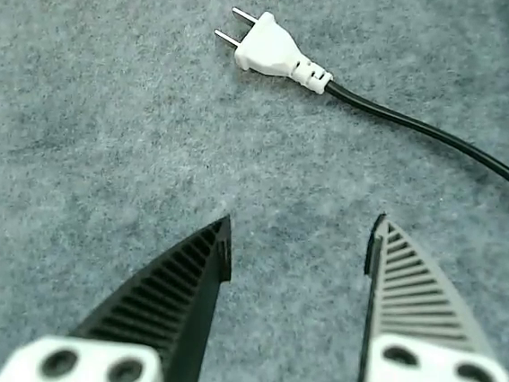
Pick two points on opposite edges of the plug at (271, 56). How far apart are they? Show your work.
True span: about 1.9 cm
Endpoints: (256, 71), (291, 37)
Apparent span = sqrt((291 - 256)^2 + (71 - 37)^2) = 49 px
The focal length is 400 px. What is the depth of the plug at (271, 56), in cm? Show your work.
Distance = focal length * true span / apparent span = 400 * 1.9 / 49 = 15.5 cm
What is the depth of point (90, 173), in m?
0.179
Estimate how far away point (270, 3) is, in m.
0.181
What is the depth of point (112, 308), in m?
0.089
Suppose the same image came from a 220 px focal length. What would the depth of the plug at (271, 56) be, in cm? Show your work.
Distance = focal length * true span / apparent span = 220 * 1.9 / 49 = 8.5 cm
